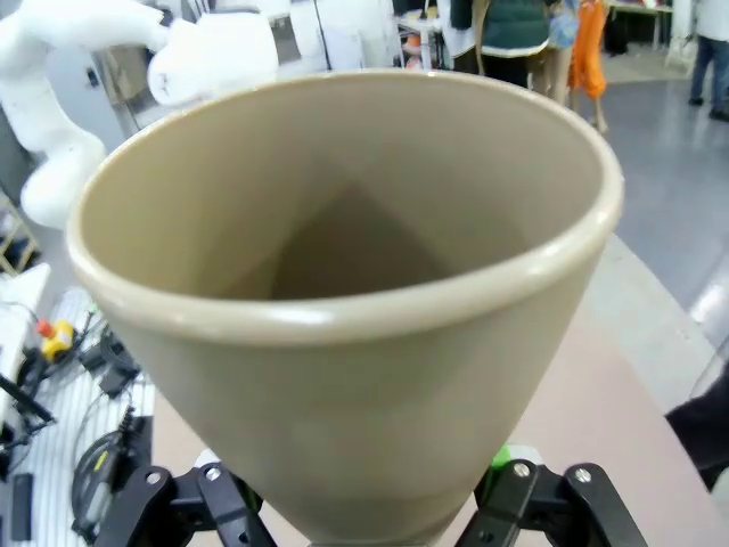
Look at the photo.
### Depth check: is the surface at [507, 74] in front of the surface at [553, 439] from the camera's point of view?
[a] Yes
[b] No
b

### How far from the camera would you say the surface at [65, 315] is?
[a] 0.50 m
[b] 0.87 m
b

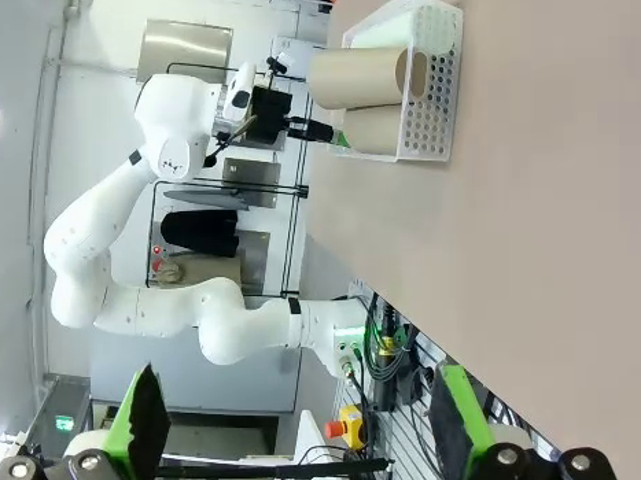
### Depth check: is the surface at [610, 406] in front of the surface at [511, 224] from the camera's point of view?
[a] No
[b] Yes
b

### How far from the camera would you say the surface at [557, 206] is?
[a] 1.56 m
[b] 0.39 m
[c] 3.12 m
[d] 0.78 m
b

